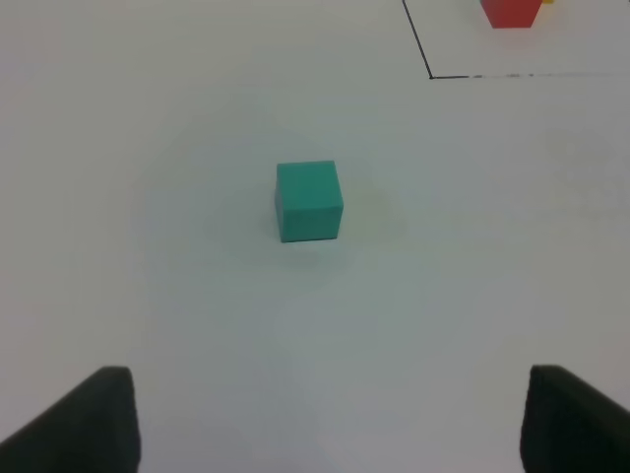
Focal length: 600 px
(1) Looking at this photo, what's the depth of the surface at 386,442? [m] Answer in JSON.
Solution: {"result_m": 0.30}
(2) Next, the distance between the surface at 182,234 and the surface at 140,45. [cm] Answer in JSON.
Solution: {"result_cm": 18}
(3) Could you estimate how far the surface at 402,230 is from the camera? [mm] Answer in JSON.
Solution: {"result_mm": 373}
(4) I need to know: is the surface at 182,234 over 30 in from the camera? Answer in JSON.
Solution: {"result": false}
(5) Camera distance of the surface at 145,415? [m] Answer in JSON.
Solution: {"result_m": 0.30}
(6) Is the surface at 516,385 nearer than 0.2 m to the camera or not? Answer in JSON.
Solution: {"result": false}
